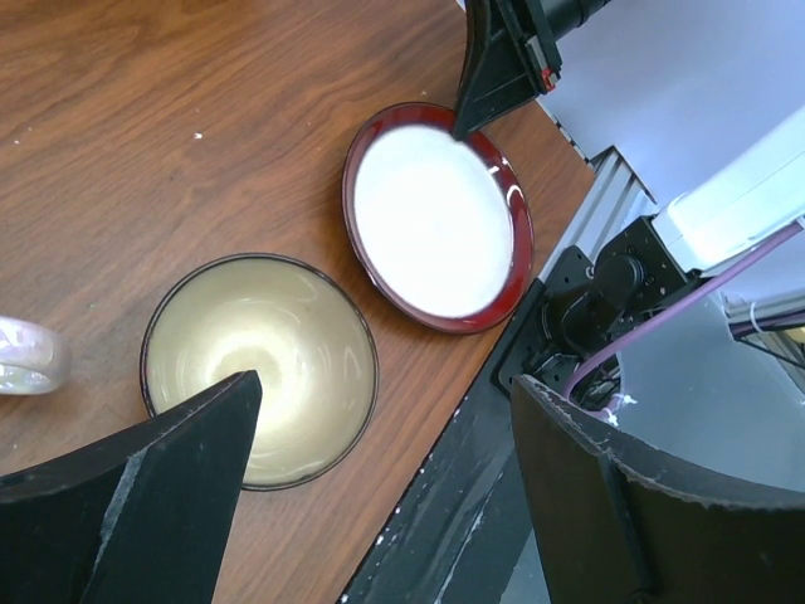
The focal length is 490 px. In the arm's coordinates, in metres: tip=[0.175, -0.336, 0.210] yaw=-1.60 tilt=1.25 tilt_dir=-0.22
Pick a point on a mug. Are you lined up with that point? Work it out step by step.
Mug: at (34, 355)
Where the gripper would land if lowered vertically: (240, 440)
Offset right in the picture ≈ -0.102 m
Offset up in the picture ≈ 0.020 m
Picture right, in the arm's axes = (cos(yaw), sin(yaw)) = (cos(-1.60), sin(-1.60)) = (-0.029, -1.000)
Picture up, in the arm's axes = (-sin(yaw), cos(yaw)) = (1.000, -0.029)
Move = offset right × picture right + offset up × picture up = -0.102 × (-0.029, -1.000) + 0.020 × (1.000, -0.029) = (0.023, 0.101) m
New position = tip + move = (0.175, -0.336) + (0.023, 0.101) = (0.198, -0.235) m
Length of the move = √(0.023² + 0.101²) = 0.104 m
Lined up (within 0.02 m)? 0.104 ≥ 0.02, so no
